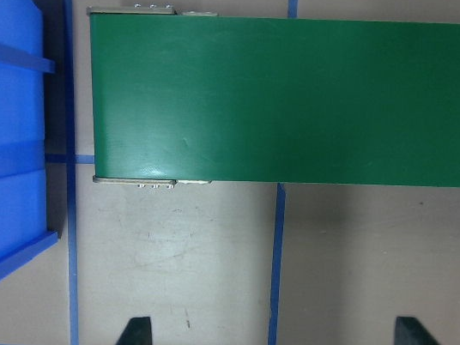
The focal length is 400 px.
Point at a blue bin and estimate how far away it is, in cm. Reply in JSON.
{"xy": [3, 146], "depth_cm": 36.6}
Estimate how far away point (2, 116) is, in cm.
35.9
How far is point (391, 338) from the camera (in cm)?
48.3
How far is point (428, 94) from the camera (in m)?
0.372
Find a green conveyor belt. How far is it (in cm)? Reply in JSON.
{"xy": [312, 103], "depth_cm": 37.3}
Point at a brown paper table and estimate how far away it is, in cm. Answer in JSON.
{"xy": [398, 258], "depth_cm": 46.7}
